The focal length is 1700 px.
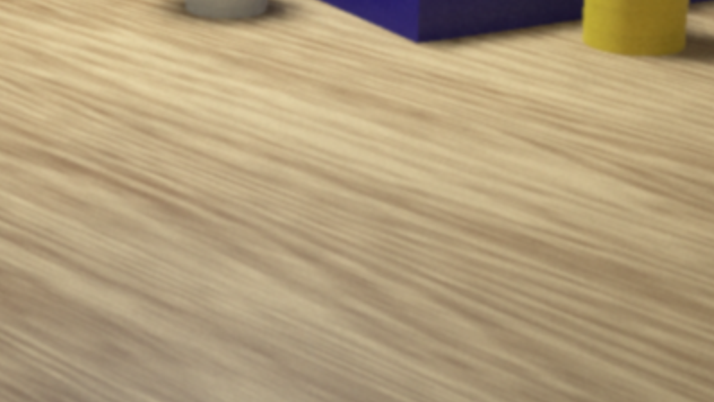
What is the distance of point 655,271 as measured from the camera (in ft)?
2.49

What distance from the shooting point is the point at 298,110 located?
96.5 cm

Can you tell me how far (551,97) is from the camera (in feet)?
3.27

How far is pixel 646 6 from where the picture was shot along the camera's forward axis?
107.3 centimetres

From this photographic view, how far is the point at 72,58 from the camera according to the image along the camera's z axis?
104.8 centimetres

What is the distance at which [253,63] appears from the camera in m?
1.05
